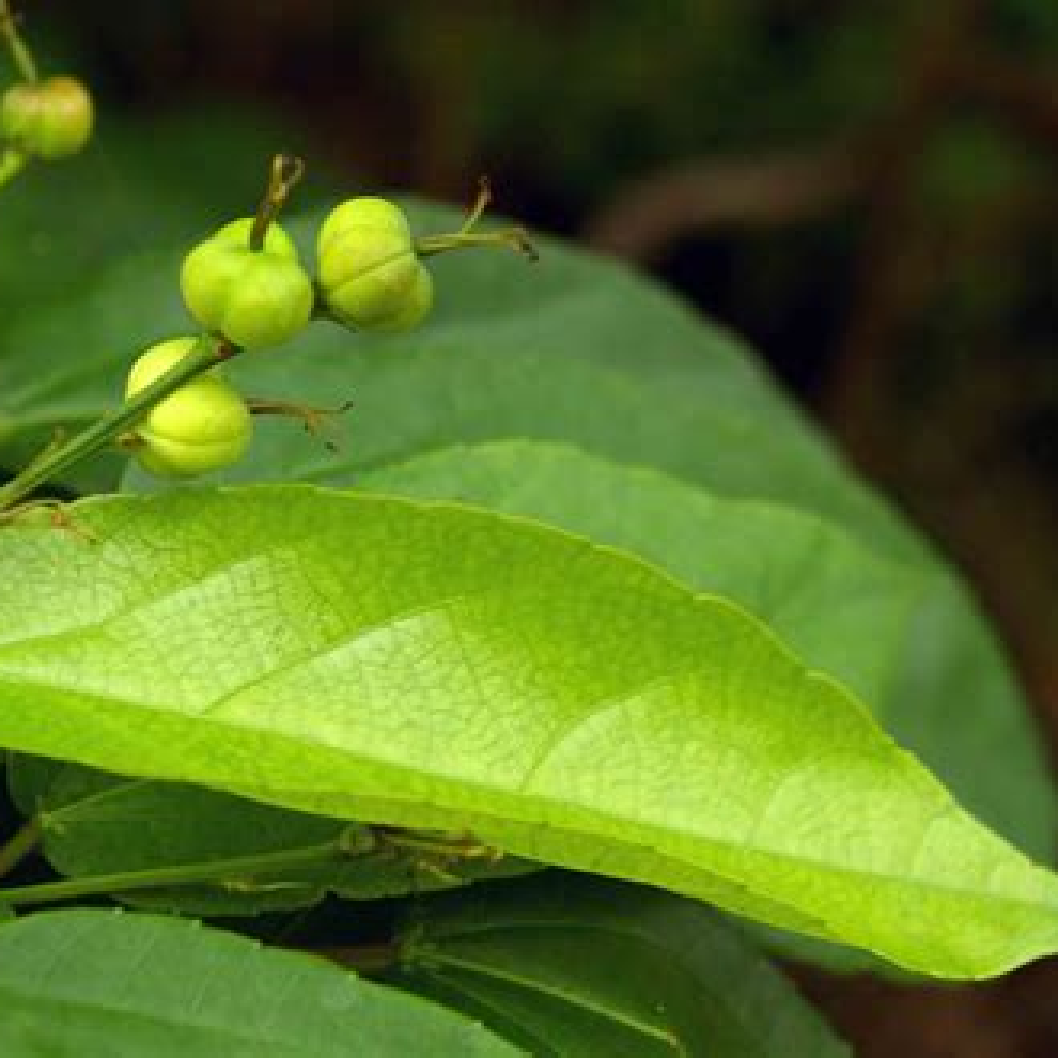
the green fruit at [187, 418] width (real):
1.0 centimetres
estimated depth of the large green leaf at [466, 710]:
27.1 centimetres
